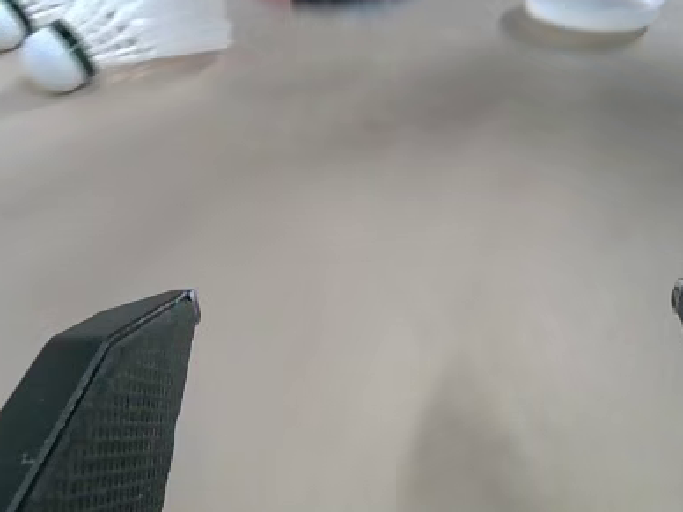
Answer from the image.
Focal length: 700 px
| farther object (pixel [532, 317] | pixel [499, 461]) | pixel [532, 317] |
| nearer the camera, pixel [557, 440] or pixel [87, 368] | pixel [87, 368] |
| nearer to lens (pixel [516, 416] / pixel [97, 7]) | pixel [516, 416] |
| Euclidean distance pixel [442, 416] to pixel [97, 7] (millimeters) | 243 |
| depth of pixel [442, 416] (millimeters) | 156 |
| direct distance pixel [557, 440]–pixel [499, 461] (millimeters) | 14 |
